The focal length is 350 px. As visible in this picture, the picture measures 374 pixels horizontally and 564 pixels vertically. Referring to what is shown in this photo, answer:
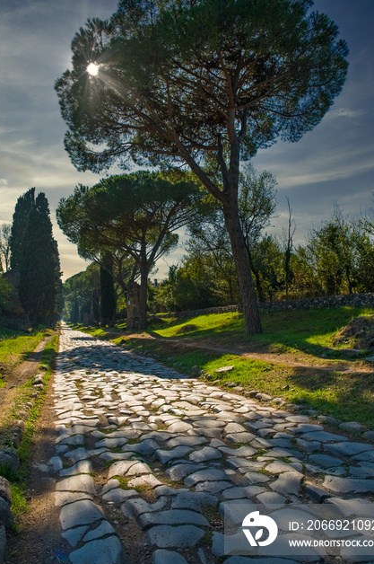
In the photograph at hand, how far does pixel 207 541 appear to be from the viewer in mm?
2270

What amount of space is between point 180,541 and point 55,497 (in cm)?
129

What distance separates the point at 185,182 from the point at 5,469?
67.8 ft

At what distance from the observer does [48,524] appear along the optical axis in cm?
255

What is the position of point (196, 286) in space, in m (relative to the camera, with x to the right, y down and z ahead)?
(0.82, 0.36, 29.55)

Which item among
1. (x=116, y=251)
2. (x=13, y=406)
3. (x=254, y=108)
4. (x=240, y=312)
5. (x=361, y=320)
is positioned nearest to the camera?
(x=13, y=406)

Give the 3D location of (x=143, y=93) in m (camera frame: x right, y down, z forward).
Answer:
(-1.57, -6.71, 12.90)

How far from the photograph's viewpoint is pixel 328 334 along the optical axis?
1121 cm

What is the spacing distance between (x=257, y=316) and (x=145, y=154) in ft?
27.6

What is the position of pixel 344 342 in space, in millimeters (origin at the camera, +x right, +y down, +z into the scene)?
(4100, 1579, 9148)

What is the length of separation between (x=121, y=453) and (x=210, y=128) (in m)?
13.6

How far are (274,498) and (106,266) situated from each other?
33.3m

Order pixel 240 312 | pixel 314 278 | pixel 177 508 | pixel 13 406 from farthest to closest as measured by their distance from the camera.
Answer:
1. pixel 240 312
2. pixel 314 278
3. pixel 13 406
4. pixel 177 508

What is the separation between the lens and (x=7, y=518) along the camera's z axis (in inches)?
95.7

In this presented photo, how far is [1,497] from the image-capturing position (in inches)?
102

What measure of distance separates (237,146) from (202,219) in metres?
11.5

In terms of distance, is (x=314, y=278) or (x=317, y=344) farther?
(x=314, y=278)

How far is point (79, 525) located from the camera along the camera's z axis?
248 cm

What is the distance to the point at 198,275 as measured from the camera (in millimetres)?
29216

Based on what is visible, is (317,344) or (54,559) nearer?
(54,559)

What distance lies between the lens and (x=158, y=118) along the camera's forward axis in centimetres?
1247

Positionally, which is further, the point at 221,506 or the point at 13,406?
the point at 13,406

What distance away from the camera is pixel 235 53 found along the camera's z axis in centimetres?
1183
